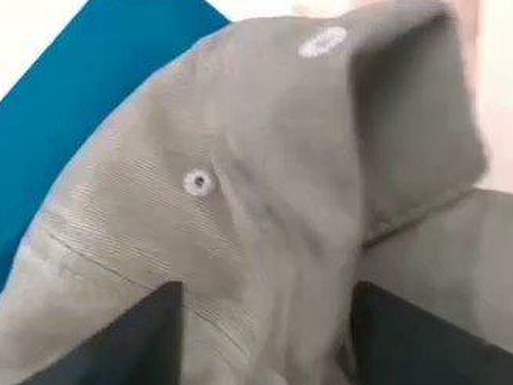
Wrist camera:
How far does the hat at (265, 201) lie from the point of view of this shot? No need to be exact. 12 cm
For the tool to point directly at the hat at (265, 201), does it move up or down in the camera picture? up
